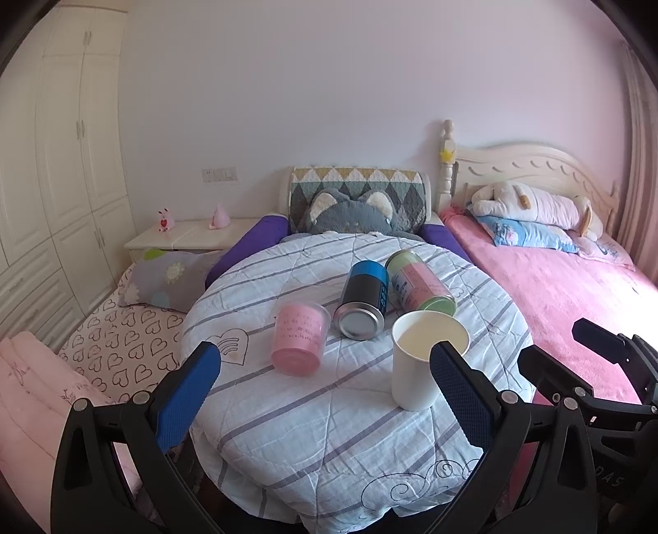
pixel of the pink can = <298, 343>
white paper cup visible = Y
round table position in the image = <329, 431>
nightstand (x, y) = <193, 236>
